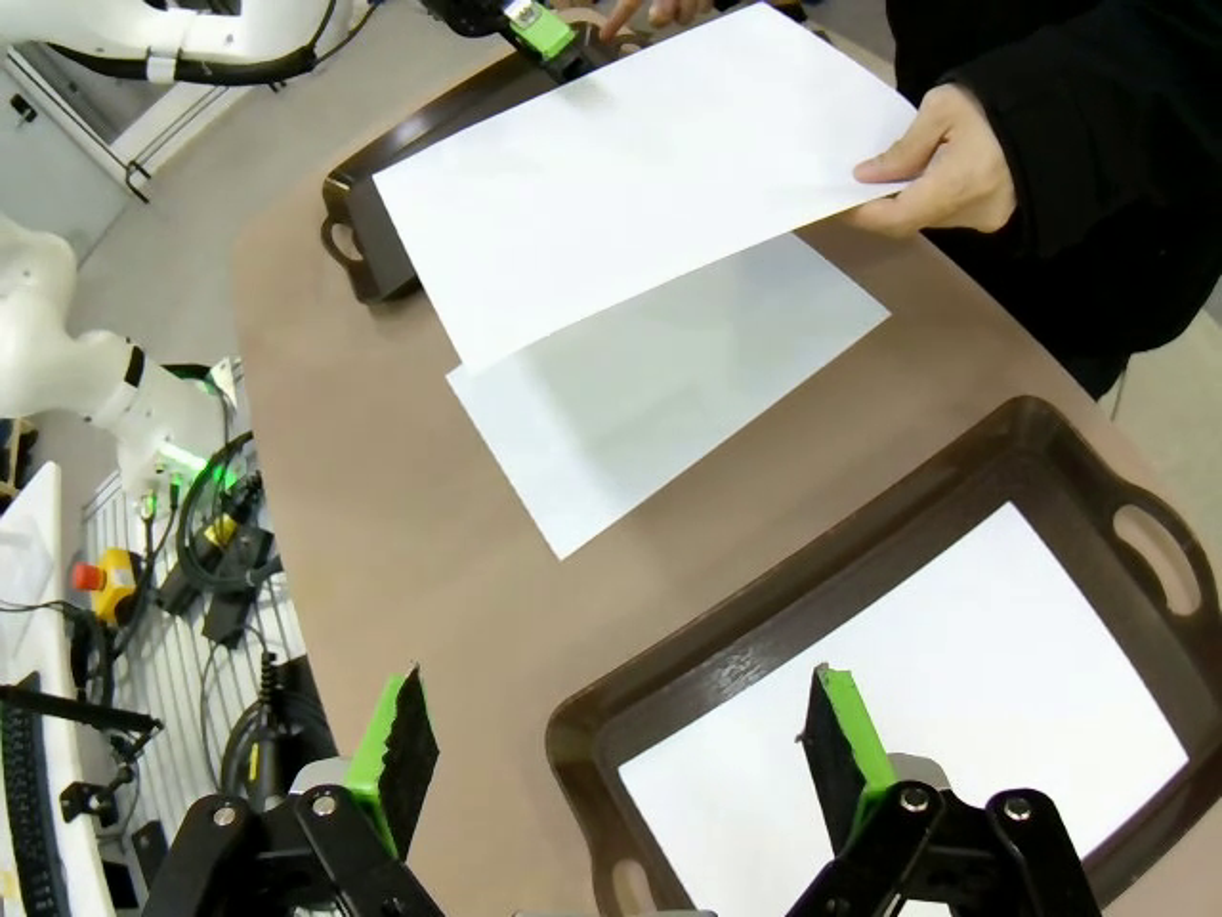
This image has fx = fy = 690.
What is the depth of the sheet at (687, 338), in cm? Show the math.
Real span ≈ 30.1 cm
Endpoints: (503, 468), (814, 250)
Span in the image = √((814 - 503)² + (468 - 250)²) = 380 px
Depth = focal length × real span / span in the image = 690 × 30.1 / 380 = 54.7 cm
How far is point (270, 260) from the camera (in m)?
0.77
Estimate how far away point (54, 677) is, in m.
0.72
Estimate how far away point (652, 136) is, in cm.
38.4
